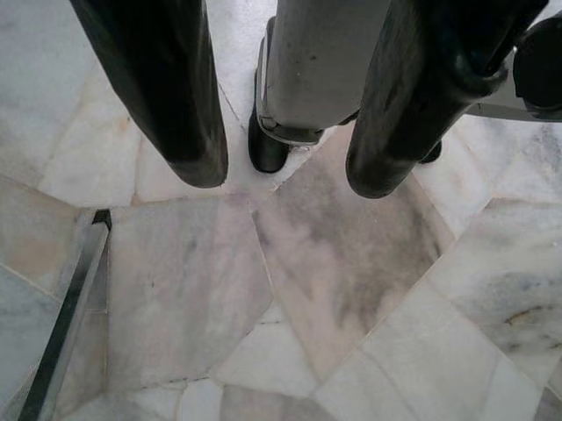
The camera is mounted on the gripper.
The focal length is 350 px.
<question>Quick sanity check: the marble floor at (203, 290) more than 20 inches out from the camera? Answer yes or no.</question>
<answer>Yes.</answer>
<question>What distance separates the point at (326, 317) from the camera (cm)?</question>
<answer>64.3</answer>
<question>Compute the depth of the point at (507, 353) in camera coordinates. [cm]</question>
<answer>69.0</answer>
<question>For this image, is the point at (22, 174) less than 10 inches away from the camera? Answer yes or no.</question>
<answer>No.</answer>
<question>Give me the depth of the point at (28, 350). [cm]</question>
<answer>58.0</answer>
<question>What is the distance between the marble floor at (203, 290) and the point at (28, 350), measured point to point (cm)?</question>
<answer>29.9</answer>
